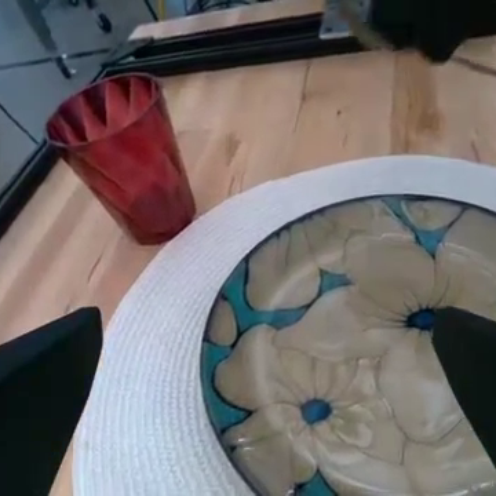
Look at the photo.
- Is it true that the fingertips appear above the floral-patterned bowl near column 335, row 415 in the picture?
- Yes.
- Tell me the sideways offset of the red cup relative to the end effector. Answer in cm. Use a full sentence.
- The off-center distance of the red cup from the gripper centerline is 9.5 centimetres left.
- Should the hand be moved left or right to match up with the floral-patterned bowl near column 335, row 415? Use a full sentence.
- To center on the floral-patterned bowl, the arm must translate right.
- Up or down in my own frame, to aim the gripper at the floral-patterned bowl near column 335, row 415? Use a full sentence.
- To aim directly at the floral-patterned bowl near column 335, row 415, the end effector must shift, in its own frame, down.
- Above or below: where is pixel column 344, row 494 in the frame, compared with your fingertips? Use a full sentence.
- In the frame, pixel column 344, row 494 is below the fingertips.
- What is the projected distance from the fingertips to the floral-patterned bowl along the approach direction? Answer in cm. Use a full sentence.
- Projected onto the approach axis, the distance from the fingertips to the floral-patterned bowl comes to 10.4 centimetres.
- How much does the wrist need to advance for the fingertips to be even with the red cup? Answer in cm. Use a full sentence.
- Along the tool axis, the red cup sits beyond the tool tip by 22.2 centimetres.
